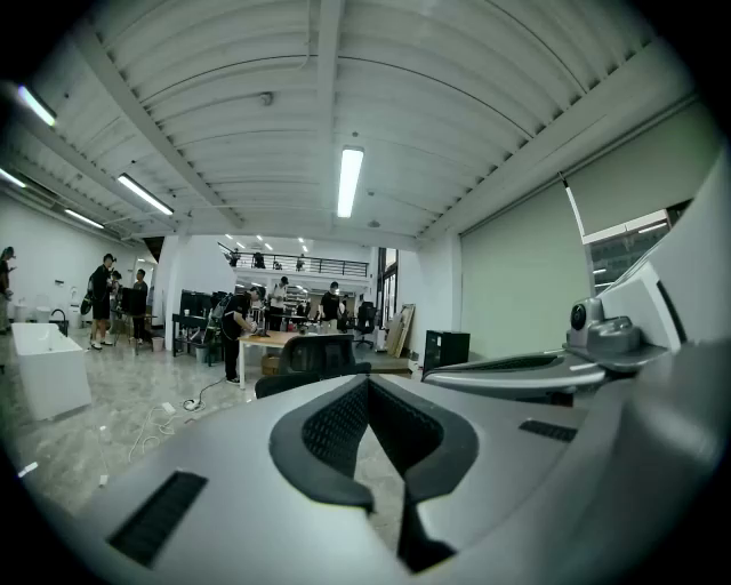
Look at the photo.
1. Which is nearer to us in this shot, the surface at (387, 368) or the surface at (411, 210)?
the surface at (411, 210)
2. Which is nearer to us in this shot, the surface at (314, 154) or the surface at (435, 319)?
the surface at (314, 154)
3. Which is nearer to us in this shot, the surface at (520, 344) or the surface at (475, 325)?
the surface at (520, 344)
4. Compute the depth of the surface at (500, 160) in camera coordinates.
4.6 ft
5. What's the straight distance from the surface at (435, 319) over to the surface at (387, 368)?
4.4 ft
